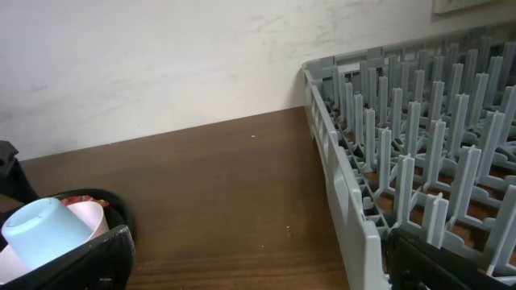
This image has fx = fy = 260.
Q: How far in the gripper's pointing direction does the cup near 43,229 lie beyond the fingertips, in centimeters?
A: 14.9 centimeters in the pointing direction.
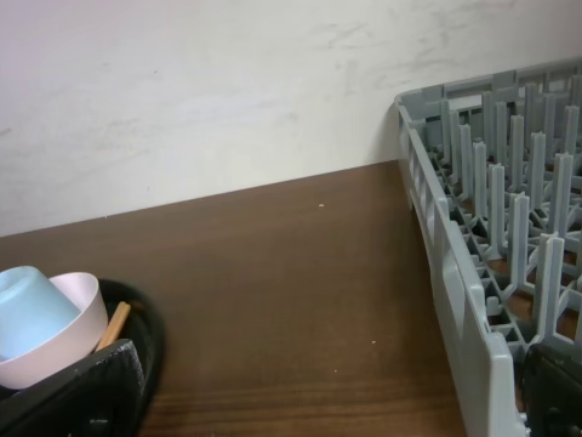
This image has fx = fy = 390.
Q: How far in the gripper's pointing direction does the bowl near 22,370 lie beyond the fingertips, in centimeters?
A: 16.1 centimeters in the pointing direction.
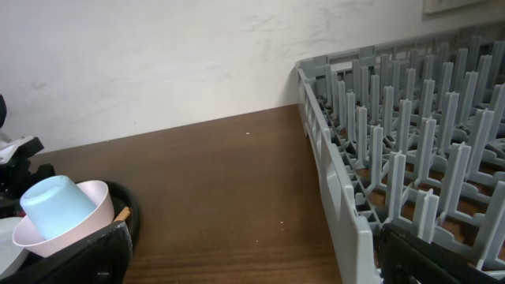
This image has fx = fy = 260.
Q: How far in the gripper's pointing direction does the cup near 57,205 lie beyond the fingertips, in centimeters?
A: 18.6 centimeters in the pointing direction.
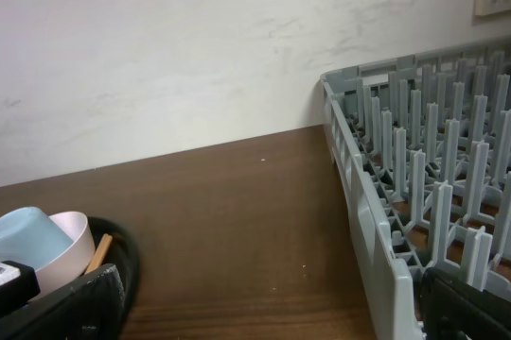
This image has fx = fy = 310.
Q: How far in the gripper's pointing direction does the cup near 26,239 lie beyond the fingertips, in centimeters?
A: 18.4 centimeters in the pointing direction.
